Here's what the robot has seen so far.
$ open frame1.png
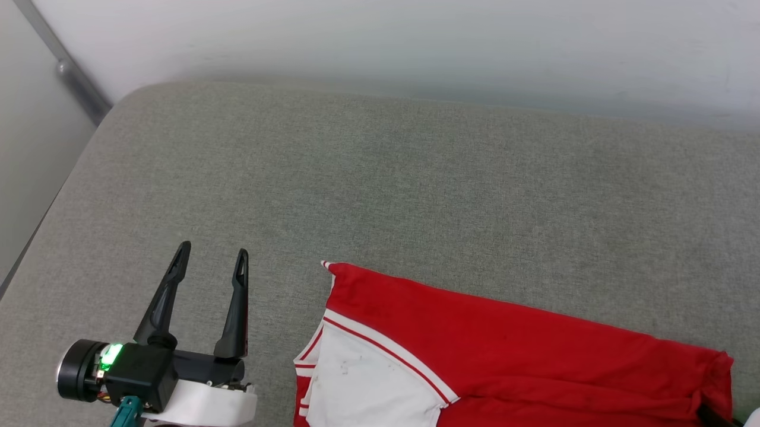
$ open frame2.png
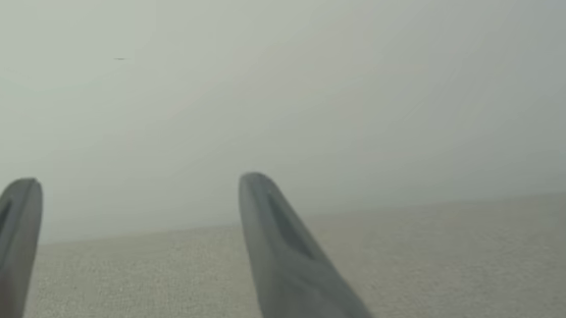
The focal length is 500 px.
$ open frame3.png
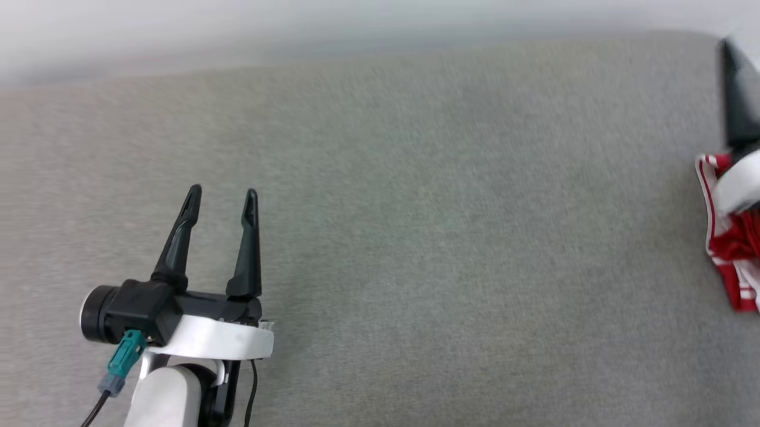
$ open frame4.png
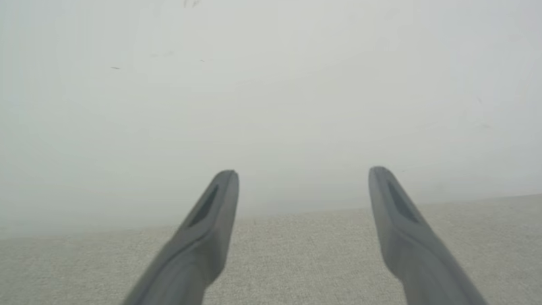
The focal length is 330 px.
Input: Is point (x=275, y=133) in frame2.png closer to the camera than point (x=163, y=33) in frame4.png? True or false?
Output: false
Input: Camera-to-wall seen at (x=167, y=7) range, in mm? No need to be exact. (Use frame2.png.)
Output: 599
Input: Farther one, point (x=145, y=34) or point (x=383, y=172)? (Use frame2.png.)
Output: point (x=383, y=172)
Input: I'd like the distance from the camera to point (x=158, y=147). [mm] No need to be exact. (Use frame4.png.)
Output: 546
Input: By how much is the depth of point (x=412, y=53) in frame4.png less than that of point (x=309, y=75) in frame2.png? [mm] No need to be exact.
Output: 126
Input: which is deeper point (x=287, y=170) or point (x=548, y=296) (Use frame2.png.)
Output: point (x=287, y=170)
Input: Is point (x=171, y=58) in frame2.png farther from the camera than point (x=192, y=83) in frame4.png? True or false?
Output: true
